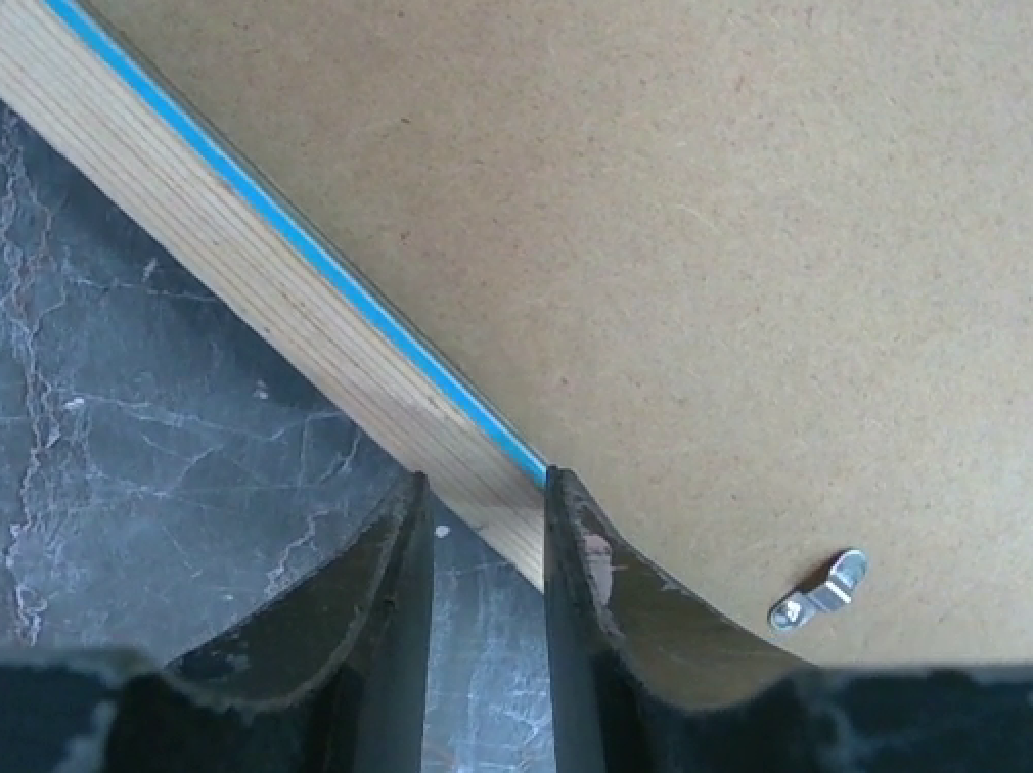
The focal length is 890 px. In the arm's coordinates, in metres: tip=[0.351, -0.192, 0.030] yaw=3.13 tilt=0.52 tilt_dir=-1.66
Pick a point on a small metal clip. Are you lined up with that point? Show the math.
Small metal clip: at (831, 596)
Going straight down, the gripper lands at: (486, 480)
Error right in the picture ≈ 0.069 m
Error up in the picture ≈ -0.033 m
Picture right, in the arm's axes = (cos(yaw), sin(yaw)) = (cos(3.13), sin(3.13)) = (-1.000, 0.012)
Picture up, in the arm's axes = (-sin(yaw), cos(yaw)) = (-0.012, -1.000)
Move = error right × picture right + error up × picture up = 0.069 × (-1.000, 0.012) + (-0.033) × (-0.012, -1.000) = (-0.069, 0.034) m
Goal = tip + move = (0.351, -0.192) + (-0.069, 0.034) = (0.282, -0.158) m
Distance to move = √((-0.069)² + 0.034²) = 0.077 m
Lined up (within 0.02 m)? 0.077 ≥ 0.02, so no
